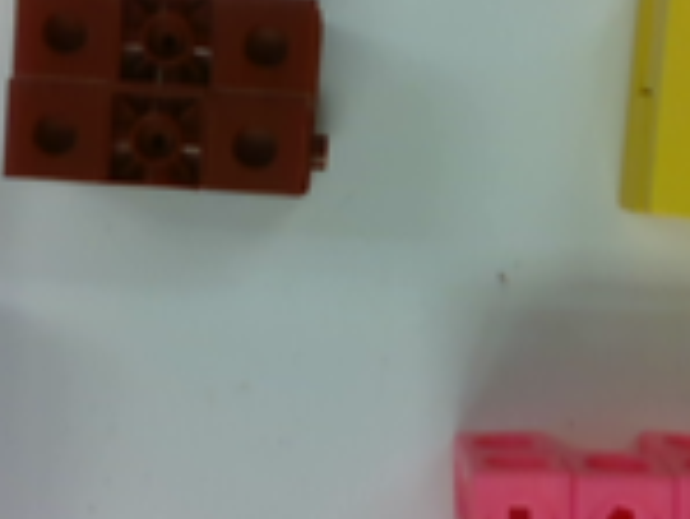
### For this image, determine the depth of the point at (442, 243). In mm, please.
309 mm

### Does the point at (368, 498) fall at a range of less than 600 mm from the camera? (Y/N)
Y

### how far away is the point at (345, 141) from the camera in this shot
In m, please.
0.307 m

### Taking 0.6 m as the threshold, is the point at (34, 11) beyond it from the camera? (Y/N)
N

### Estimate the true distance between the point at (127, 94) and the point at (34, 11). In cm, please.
2.3 cm

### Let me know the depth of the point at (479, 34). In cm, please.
30.5 cm

